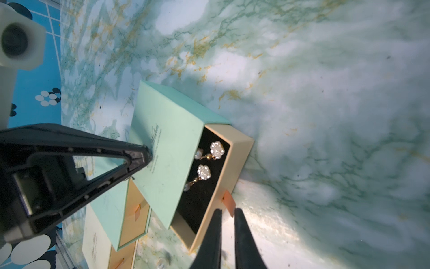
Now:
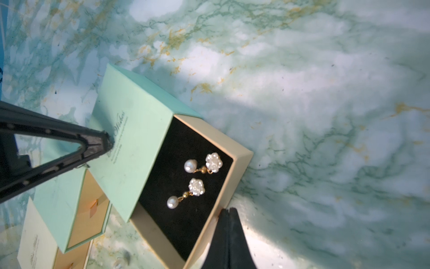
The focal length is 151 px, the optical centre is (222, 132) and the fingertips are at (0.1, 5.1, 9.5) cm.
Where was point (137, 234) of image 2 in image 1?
[175, 237]
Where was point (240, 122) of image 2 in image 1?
[273, 129]
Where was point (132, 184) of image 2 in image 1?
[170, 193]
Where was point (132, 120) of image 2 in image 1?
[165, 132]
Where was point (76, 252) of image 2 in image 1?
[126, 249]
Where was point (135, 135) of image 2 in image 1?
[169, 147]
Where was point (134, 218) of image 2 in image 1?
[173, 224]
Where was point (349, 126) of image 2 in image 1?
[416, 130]
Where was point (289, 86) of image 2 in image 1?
[330, 86]
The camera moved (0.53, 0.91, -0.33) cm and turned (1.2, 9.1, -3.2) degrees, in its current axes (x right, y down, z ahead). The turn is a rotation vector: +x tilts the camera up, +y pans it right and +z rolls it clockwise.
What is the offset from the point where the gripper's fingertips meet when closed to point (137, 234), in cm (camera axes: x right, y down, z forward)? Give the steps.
Same point in image 1: (175, 237)
Lens distortion: small, but non-square pixels can throw off triangulation
Estimated depth: about 16.0 cm
Right of the camera: about -9.2 cm
Down from the camera: about 10.2 cm
Offset = (right, down, depth) - fingertips = (-9.2, 10.2, 16.0) - (0.1, 5.1, 9.5) = (-9.3, 5.1, 6.5) cm
Between the fingers? no
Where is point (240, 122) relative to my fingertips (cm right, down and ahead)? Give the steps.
Same point in image 1: (273, 129)
Lens distortion: small
Corrected for the turn = (273, 129) rotated by (-1.2, -9.1, 3.2) degrees = (247, 134)
Disparity in y = 134 - 122 = 12 px
Pixels from centre = 134 - 132 = 2 px
Depth = (focal length * move down - pixels from centre * move ahead) / disparity = (151 * 0.91 - 2 * (-0.33)) / 12 = (137.41 - (-0.66)) / 12 = 138.07 / 12 = 11.5 cm
Right of the camera = (x - centre x) * depth / focal length = (240 - 222) * 11.5 / 151 = 1.4 cm
Down from the camera = (y - centre y) * depth / focal length = (122 - 132) * 11.5 / 151 = -0.8 cm
Offset = (right, down, depth) - fingertips = (1.4, -0.8, 11.5) - (0.1, 5.1, 9.5) = (1.3, -5.9, 2.0) cm
Between the fingers? no
